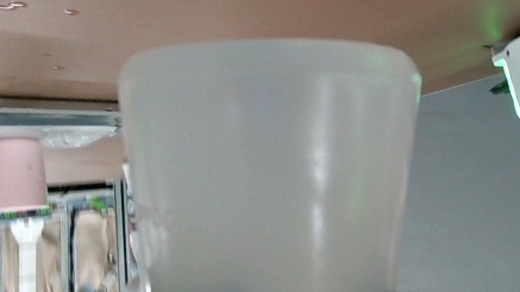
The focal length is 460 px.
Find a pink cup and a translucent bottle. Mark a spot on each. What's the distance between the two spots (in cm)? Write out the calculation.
Pink cup: pixel (12, 175), depth: about 53.5 cm
Translucent bottle: pixel (273, 216), depth: about 10.3 cm
Difference in the image plane: about 35.7 cm
Depth difference = 53.5 - 10.3 = 43.2 cm
Distance = sqrt(difference in the image plane^2 + depth difference^2) = sqrt(35.7^2 + 43.2^2) = 56.0 cm
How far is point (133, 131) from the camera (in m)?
0.110
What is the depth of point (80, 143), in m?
0.636
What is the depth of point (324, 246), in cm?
10.7
